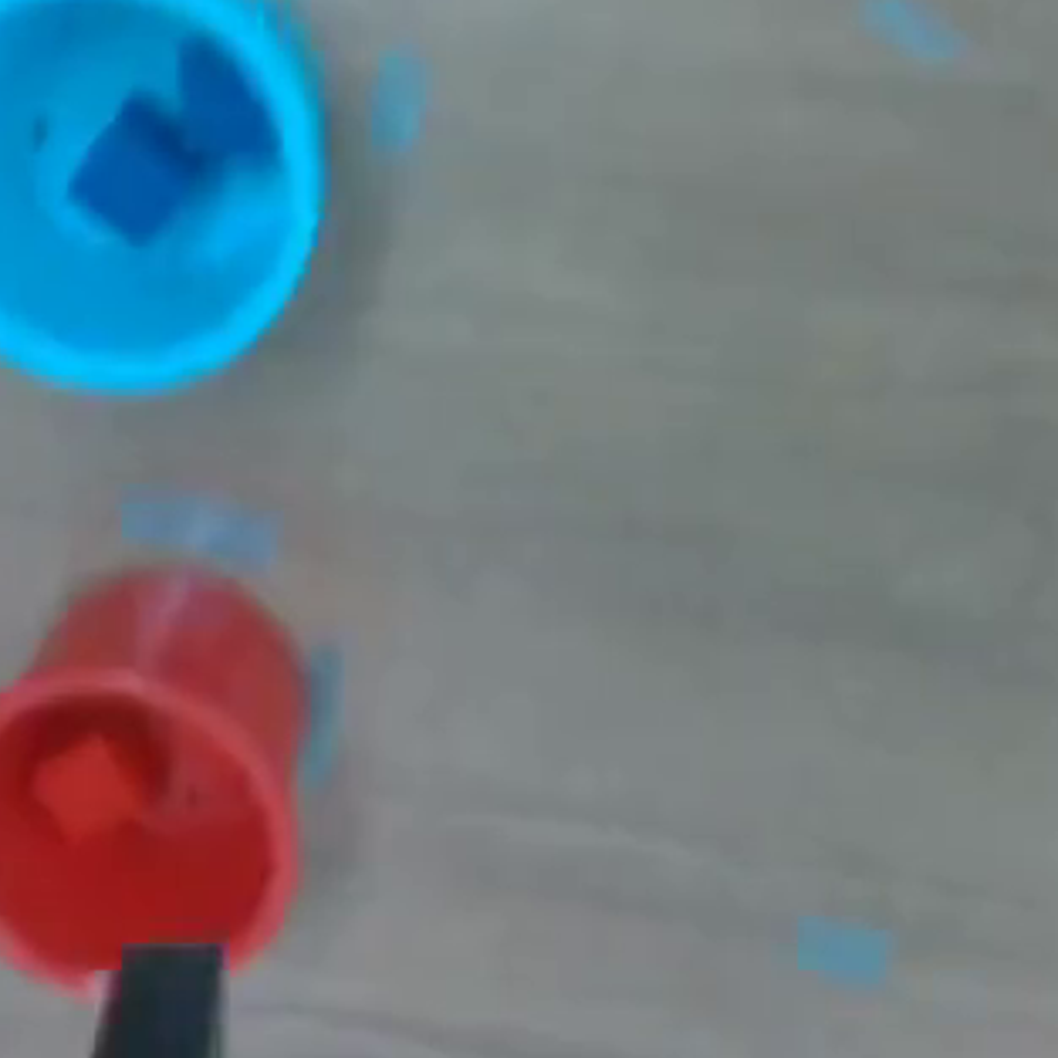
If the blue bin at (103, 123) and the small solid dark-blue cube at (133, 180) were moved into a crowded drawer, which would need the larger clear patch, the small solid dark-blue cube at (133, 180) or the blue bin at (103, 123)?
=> The blue bin
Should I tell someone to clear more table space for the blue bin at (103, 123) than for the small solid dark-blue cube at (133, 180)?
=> Yes
